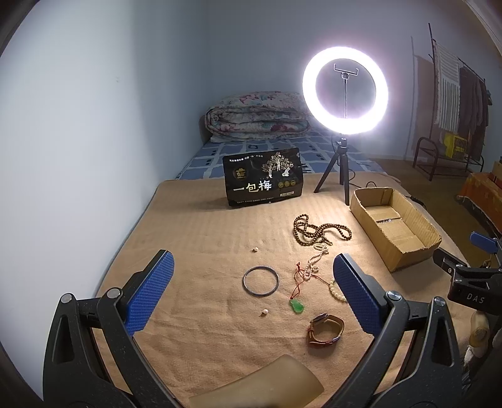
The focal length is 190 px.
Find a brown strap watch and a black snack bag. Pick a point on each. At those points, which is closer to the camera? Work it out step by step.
Brown strap watch: at (325, 316), depth: about 25.2 cm
Black snack bag: at (253, 179), depth: about 55.5 cm
Compare the depths: 25.2 < 55.5
Closer: brown strap watch
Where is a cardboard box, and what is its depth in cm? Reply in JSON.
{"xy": [401, 234], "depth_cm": 39.6}
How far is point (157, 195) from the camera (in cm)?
65.5
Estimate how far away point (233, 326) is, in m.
0.271
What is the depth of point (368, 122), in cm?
46.1
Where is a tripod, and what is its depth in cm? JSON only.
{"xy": [340, 153], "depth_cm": 54.1}
